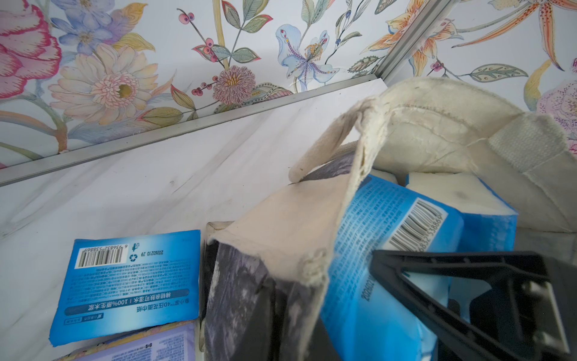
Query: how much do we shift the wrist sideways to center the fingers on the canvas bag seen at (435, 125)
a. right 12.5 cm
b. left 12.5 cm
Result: a.
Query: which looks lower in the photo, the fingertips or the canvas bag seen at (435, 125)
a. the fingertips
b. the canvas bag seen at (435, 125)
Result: a.
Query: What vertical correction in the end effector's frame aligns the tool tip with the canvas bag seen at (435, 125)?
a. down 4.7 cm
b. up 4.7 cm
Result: b.
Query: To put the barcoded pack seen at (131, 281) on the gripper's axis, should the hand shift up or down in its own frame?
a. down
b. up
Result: a.
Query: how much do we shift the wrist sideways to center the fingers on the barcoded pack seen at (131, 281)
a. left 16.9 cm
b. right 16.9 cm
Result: a.
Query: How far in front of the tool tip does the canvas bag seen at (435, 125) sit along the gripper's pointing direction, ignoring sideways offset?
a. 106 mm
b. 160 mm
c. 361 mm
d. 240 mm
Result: a.
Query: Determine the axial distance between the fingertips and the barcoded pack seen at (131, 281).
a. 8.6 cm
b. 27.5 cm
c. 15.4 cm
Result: a.
